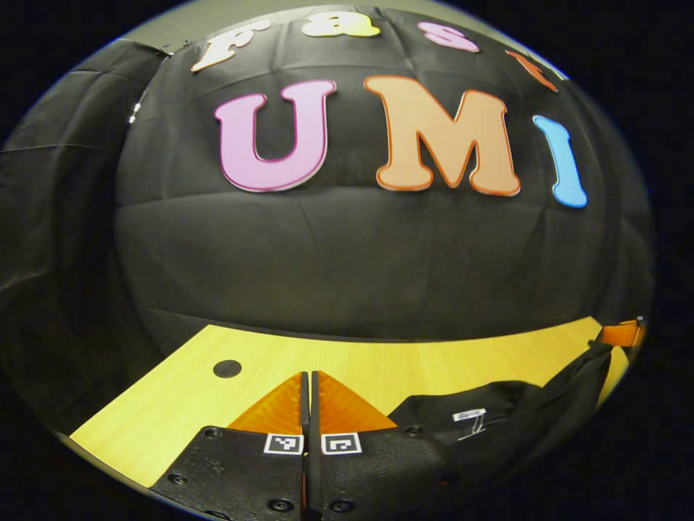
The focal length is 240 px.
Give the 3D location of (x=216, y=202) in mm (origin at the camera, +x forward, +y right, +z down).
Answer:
(408, -268, -141)

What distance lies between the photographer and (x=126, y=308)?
444 mm

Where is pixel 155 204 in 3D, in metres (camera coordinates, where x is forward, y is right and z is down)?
(0.407, -0.471, -0.165)

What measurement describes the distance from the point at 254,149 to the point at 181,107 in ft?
0.877

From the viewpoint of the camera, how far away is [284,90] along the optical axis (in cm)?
34.5

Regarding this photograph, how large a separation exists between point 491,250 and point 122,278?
3.256ft

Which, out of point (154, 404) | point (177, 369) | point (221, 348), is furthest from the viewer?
point (221, 348)

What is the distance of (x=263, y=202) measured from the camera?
1.335 ft

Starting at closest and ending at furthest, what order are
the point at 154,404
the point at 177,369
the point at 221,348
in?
the point at 154,404 → the point at 177,369 → the point at 221,348

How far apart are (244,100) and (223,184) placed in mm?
239

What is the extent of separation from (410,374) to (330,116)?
54.0cm

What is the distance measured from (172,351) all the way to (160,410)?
1.474ft

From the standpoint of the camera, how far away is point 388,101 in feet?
1.116

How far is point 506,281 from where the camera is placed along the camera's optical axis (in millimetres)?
426

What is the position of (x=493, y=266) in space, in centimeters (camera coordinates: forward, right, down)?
(42.1, 31.7, 1.4)

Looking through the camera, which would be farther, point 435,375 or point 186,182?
point 186,182

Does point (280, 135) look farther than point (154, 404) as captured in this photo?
Yes

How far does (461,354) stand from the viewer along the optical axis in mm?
371

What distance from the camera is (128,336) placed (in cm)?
43.1

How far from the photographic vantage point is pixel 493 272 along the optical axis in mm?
424

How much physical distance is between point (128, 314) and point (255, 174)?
2.069 feet

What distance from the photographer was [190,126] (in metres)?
0.352

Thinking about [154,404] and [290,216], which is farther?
[290,216]
